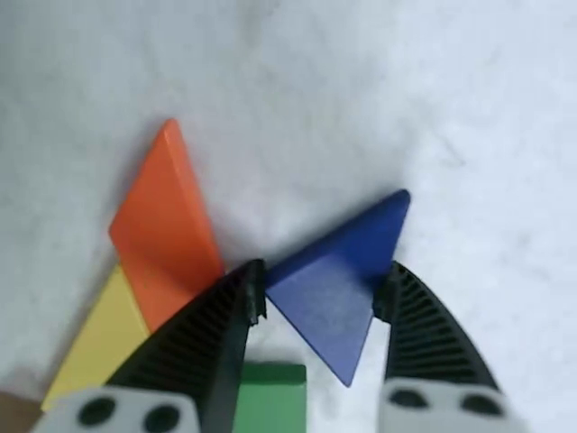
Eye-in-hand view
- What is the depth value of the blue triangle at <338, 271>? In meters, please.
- The depth is 0.111 metres.
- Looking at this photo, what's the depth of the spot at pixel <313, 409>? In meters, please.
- 0.140 metres.
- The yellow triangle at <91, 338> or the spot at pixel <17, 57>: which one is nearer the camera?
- That would be the spot at pixel <17, 57>.
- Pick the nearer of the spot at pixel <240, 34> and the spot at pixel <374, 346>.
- That would be the spot at pixel <240, 34>.
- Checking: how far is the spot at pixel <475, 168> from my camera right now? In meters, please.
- It's about 0.104 metres away.
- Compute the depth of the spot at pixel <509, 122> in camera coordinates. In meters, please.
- I'd say 0.099 metres.
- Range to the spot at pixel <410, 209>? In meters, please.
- 0.109 metres or so.
